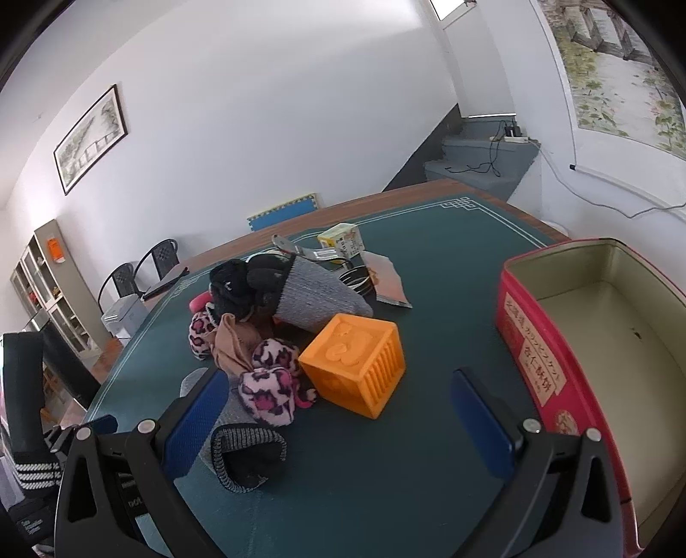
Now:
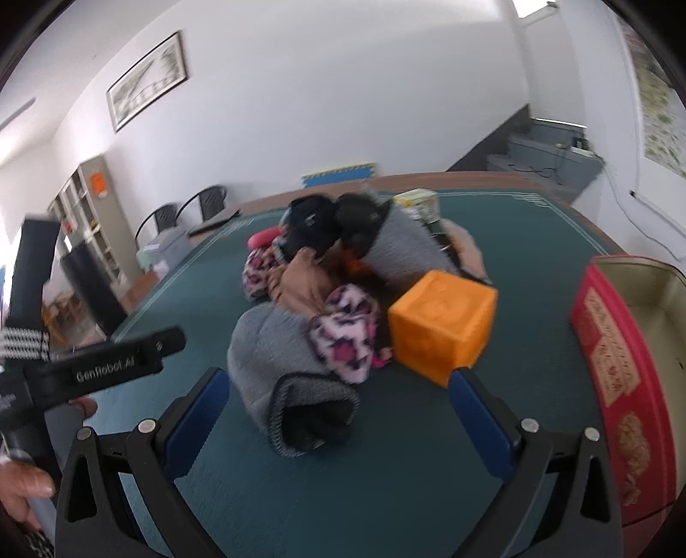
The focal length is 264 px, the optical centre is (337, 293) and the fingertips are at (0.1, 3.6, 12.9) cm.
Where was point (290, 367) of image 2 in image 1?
[221, 420]
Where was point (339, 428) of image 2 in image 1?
[274, 464]
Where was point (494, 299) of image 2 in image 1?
[392, 332]
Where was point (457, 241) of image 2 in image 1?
[374, 273]
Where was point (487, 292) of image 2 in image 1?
[388, 326]
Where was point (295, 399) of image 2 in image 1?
[228, 447]
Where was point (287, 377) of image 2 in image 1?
[218, 430]
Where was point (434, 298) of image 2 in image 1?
[337, 342]
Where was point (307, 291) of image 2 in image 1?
[233, 352]
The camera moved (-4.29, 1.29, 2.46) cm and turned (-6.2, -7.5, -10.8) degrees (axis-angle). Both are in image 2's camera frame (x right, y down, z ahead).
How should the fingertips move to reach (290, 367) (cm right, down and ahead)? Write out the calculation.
In image 1: (221, 420)
Lens distortion: too large to triangulate
Depth by eye: about 14.4 cm
Right of the camera: about -2.7 cm
Down from the camera: about 4.2 cm
Offset = (right, down, depth) - fingertips = (-2.7, 4.2, 14.4) - (0.1, 3.6, 12.9) = (-2.8, 0.6, 1.5) cm
Between the fingers? maybe
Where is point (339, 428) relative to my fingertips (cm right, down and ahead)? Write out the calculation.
In image 1: (274, 464)
Lens distortion: too large to triangulate
Depth by eye: about 14.0 cm
Right of the camera: about 0.1 cm
Down from the camera: about 7.9 cm
Offset = (right, down, depth) - fingertips = (0.1, 7.9, 14.0) - (0.1, 3.6, 12.9) = (0.0, 4.3, 1.1) cm
Between the fingers? no
